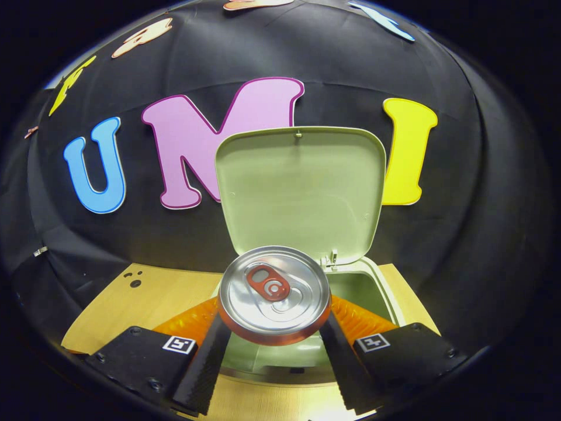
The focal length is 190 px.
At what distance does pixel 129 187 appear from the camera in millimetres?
376

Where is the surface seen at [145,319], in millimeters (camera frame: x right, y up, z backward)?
(-409, -376, -367)

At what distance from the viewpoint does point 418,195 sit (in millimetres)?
385

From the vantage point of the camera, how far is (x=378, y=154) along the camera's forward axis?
0.585 feet

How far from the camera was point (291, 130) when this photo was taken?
6.99 inches

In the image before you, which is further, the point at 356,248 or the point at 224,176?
the point at 356,248

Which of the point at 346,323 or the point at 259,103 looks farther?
the point at 259,103

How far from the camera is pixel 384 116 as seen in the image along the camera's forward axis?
296 millimetres

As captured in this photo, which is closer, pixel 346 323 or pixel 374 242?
pixel 346 323

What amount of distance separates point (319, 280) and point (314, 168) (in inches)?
5.58

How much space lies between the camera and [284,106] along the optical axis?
0.981ft

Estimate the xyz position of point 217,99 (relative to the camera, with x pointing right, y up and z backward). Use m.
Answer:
(-0.117, 0.244, -0.288)

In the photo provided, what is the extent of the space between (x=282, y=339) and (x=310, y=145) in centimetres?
18.7

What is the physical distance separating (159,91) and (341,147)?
0.398 m

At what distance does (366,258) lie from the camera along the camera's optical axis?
231mm

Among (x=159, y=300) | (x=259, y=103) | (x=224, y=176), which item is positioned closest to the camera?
(x=224, y=176)

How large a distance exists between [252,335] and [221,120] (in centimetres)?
37.1

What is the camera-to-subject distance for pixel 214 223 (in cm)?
44.0

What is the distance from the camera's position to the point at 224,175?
202 millimetres

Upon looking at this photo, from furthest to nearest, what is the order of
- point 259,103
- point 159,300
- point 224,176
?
1. point 159,300
2. point 259,103
3. point 224,176

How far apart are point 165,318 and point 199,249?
0.916 ft

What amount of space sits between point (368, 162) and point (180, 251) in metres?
0.562

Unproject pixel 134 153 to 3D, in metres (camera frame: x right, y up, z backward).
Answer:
(-0.348, 0.160, -0.330)
